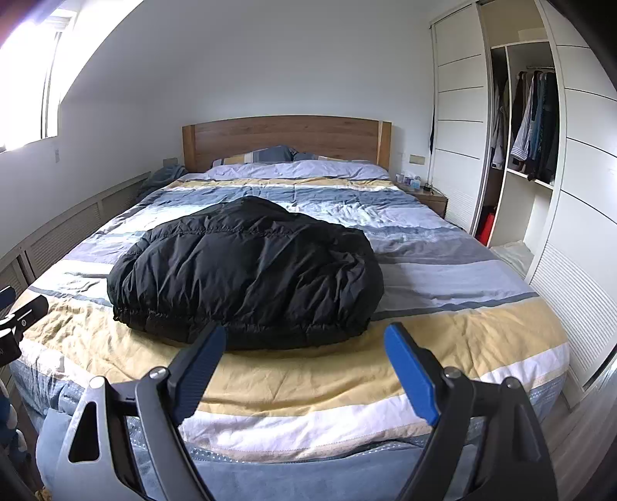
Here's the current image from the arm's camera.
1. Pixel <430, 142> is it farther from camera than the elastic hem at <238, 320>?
yes
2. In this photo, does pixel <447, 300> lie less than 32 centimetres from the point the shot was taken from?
no
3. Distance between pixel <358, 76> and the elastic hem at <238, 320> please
approx. 2190 millimetres
